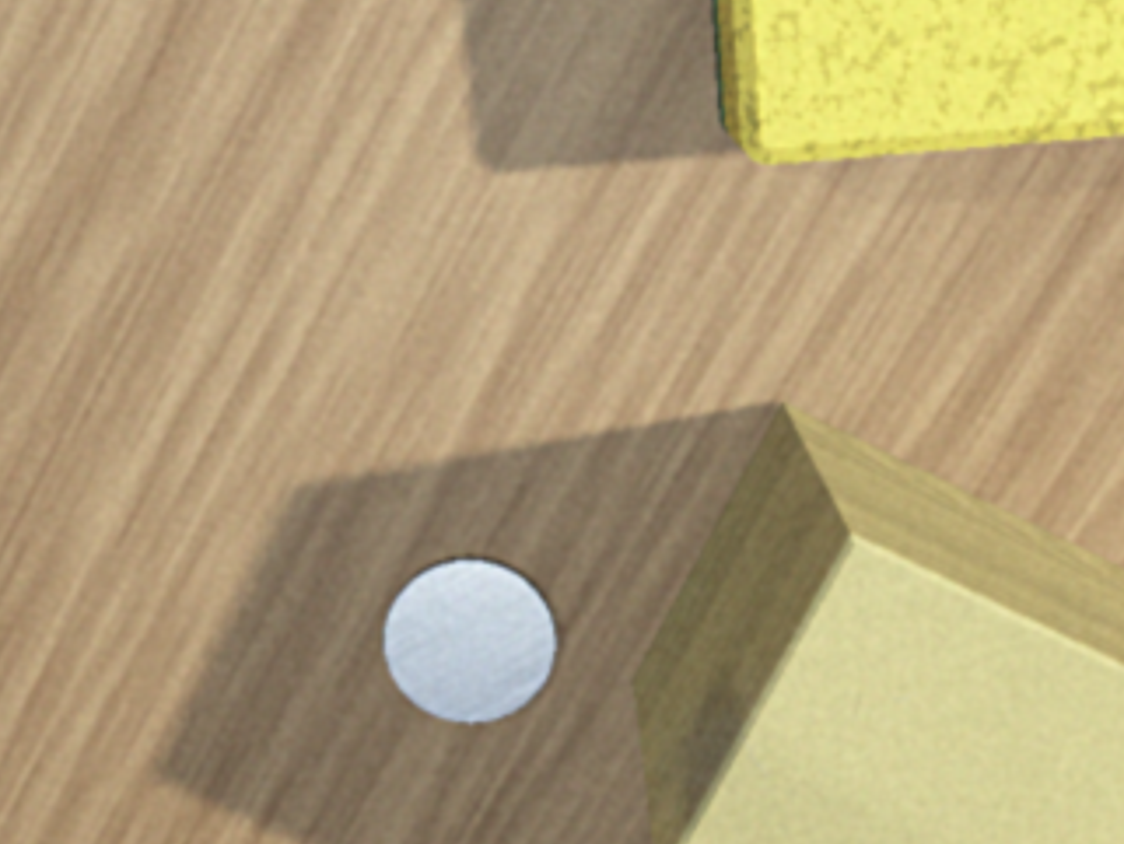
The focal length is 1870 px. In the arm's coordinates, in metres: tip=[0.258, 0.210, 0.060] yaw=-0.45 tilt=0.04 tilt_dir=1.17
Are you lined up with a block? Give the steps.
Block: pixel (947, 758)
Spot straight below the gripper: (550, 350)
Offset right in the picture ≈ 0.038 m
Offset up in the picture ≈ -0.031 m
Picture right, in the arm's axes = (cos(yaw), sin(yaw)) = (cos(-0.45), sin(-0.45)) = (0.900, -0.435)
Picture up, in the arm's axes = (-sin(yaw), cos(yaw)) = (0.435, 0.900)
Move = offset right * picture right + offset up * picture up = 0.038 * (0.900, -0.435) + (-0.031) * (0.435, 0.900) = (0.021, -0.044) m
New position = tip + move = (0.258, 0.210) + (0.021, -0.044) = (0.279, 0.166) m
Distance to move = sqrt(0.021^2 + (-0.044)^2) = 0.049 m
Lined up (within 0.02 m)? 0.049 >= 0.02, so no
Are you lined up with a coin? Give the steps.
Coin: pixel (470, 639)
Spot straight below the gripper: (550, 350)
Offset right in the picture ≈ -0.012 m
Offset up in the picture ≈ -0.038 m
Picture right, in the arm's axes = (cos(yaw), sin(yaw)) = (cos(-0.45), sin(-0.45)) = (0.900, -0.435)
Picture up, in the arm's axes = (-sin(yaw), cos(yaw)) = (0.435, 0.900)
Move = offset right * picture right + offset up * picture up = -0.012 * (0.900, -0.435) + (-0.038) * (0.435, 0.900) = (-0.027, -0.029) m
New position = tip + move = (0.258, 0.210) + (-0.027, -0.029) = (0.231, 0.181) m
Distance to move = sqrt((-0.027)^2 + (-0.029)^2) = 0.040 m
Lined up (within 0.02 m)? 0.040 >= 0.02, so no
